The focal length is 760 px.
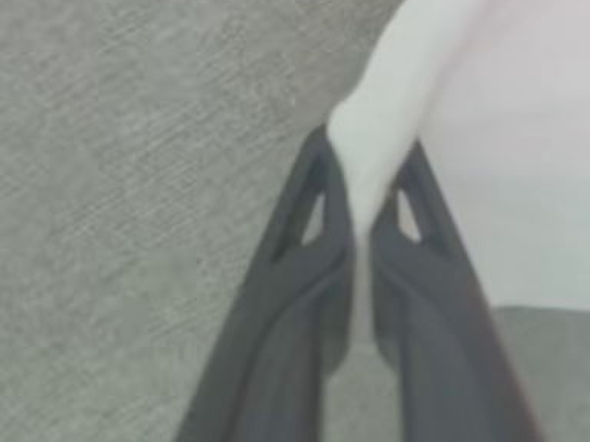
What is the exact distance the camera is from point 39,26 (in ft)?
0.65

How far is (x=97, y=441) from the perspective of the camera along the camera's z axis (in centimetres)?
20.2

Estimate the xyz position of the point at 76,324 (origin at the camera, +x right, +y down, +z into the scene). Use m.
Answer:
(-0.054, 0.025, 0.200)

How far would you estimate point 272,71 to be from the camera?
0.606 ft

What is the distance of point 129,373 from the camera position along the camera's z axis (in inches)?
7.82

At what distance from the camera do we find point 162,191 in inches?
7.59

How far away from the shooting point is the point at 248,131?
0.19 metres

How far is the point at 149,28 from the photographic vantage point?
19.1 cm

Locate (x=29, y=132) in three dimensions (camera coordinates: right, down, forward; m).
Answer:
(-0.067, -0.023, 0.199)

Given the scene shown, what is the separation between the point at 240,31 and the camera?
0.19m

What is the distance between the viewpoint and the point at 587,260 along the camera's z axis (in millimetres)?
162
